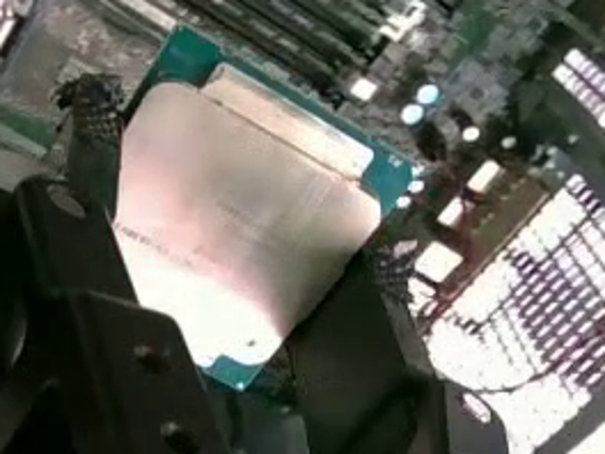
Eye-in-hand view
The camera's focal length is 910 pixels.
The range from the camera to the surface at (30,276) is 0.09 metres.
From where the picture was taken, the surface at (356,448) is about 0.13 metres away.
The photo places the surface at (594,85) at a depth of 0.33 metres.
